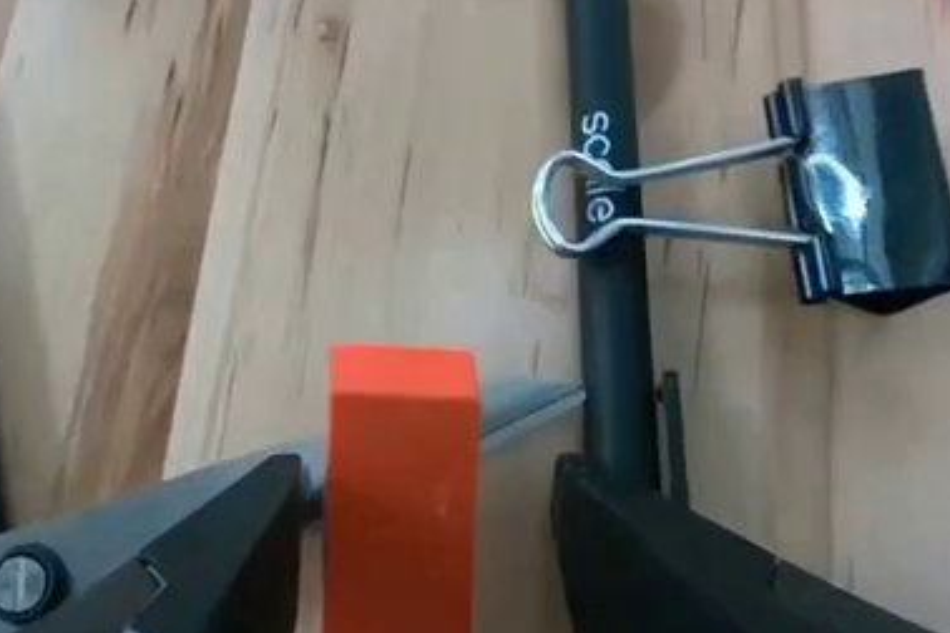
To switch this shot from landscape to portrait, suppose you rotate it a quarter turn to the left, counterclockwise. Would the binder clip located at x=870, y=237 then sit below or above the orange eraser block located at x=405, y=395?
above
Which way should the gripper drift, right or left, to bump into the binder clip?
right
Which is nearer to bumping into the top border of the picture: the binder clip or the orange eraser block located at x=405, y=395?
the binder clip
